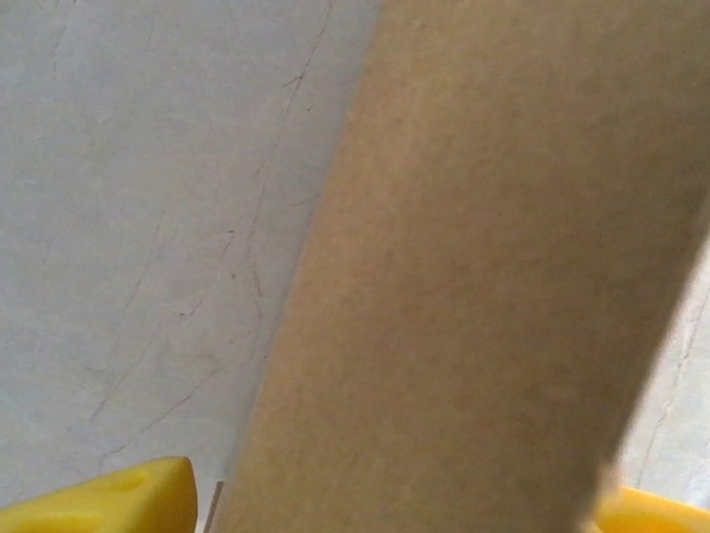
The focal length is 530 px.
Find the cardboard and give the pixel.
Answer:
(483, 300)

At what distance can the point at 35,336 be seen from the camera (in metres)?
0.20

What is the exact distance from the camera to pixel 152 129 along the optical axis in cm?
18.8

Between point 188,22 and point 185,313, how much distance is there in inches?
4.10

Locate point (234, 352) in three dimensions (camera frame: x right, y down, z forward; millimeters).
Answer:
(-47, 34, 203)

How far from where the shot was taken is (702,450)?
22.7cm

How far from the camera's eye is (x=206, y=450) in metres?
0.21

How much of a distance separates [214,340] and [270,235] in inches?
1.83

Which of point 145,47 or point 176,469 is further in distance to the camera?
point 145,47

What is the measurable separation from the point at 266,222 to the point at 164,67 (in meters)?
0.06

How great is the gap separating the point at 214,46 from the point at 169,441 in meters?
0.15

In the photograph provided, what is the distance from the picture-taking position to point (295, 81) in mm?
190

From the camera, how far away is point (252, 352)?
0.670 ft

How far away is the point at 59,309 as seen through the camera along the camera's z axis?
19.6 cm

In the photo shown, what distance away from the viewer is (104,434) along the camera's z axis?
0.20 m

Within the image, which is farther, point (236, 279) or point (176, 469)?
point (236, 279)

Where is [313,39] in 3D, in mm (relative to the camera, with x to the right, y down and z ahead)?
(-15, -80, 188)
